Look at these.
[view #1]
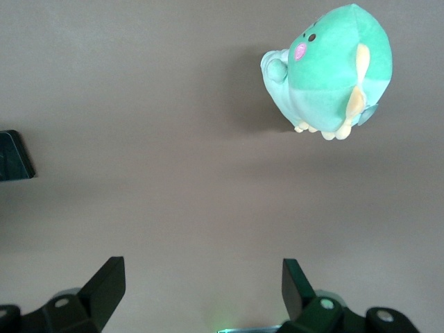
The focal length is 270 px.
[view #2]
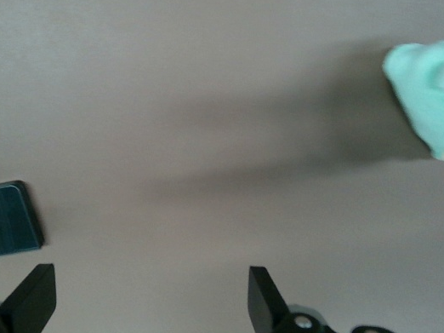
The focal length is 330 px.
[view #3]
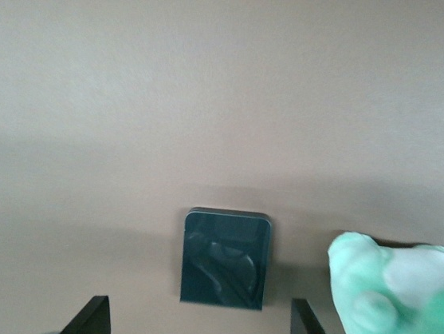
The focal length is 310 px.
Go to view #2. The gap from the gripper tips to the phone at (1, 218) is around 279 millimeters.
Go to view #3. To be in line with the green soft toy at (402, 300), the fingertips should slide 109 millimeters right.
